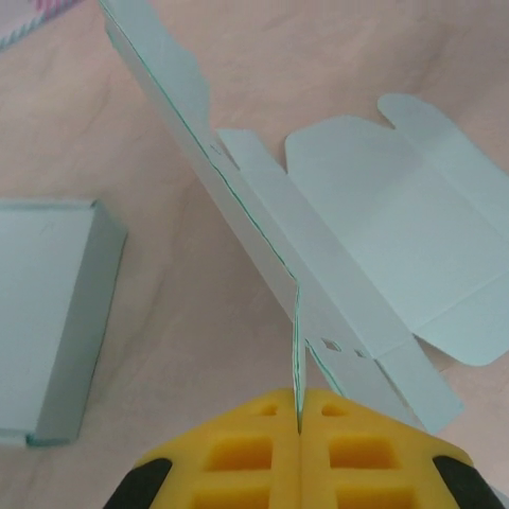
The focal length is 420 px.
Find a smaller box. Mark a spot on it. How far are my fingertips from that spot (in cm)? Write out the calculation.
Where the fingertips would meet: at (300, 413), depth: about 9.3 cm
Smaller box: at (40, 259), depth: about 26.7 cm
Forward = object depth - fingertip depth = 26.7 - 9.3 = 17.4 cm
Right of the fingertips: about -16.7 cm
Down from the fingertips: about -3.3 cm
Total distance = sqrt(forward^2 + right^2 + down^2) = sqrt(17.4^2 + (-16.7)^2 + (-3.3)^2) = 24.3 cm
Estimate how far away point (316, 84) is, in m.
0.36
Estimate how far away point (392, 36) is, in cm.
37.8
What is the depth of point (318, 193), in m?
0.31
